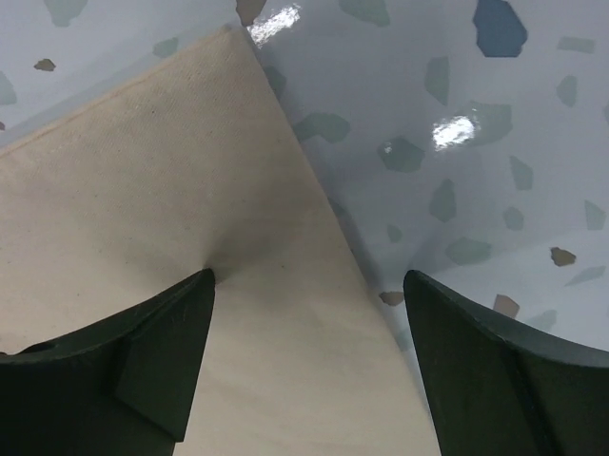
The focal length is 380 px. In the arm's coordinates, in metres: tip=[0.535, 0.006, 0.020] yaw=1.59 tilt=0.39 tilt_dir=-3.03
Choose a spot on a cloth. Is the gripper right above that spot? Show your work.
Cloth: at (181, 175)
Where the gripper would land: (309, 272)
Gap right in the image ≈ -0.044 m
Gap up in the image ≈ 0.042 m
Image right, in the arm's axes = (cos(yaw), sin(yaw)) = (cos(1.59), sin(1.59)) = (-0.019, 1.000)
Image up, in the arm's axes = (-sin(yaw), cos(yaw)) = (-1.000, -0.019)
Move = gap right * image right + gap up * image up = -0.044 * (-0.019, 1.000) + 0.042 * (-1.000, -0.019) = (-0.041, -0.045) m
Goal = tip + move = (0.535, 0.006) + (-0.041, -0.045) = (0.494, -0.039) m
Distance to move = sqrt((-0.041)^2 + (-0.045)^2) = 0.061 m
Lined up (within 0.02 m)? 0.061 >= 0.02, so no
